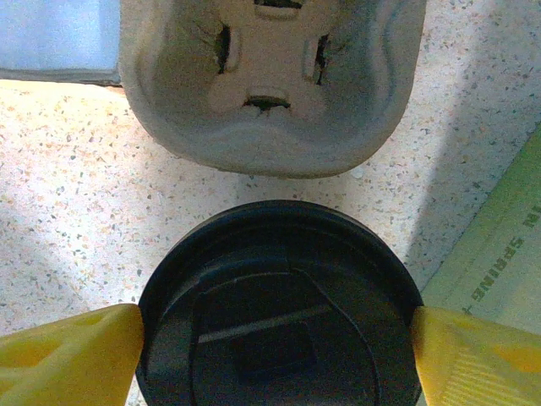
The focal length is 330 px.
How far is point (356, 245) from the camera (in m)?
0.092
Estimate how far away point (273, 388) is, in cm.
9.0
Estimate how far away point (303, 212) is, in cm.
9.1
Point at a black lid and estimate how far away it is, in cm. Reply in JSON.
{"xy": [281, 304], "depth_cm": 8.4}
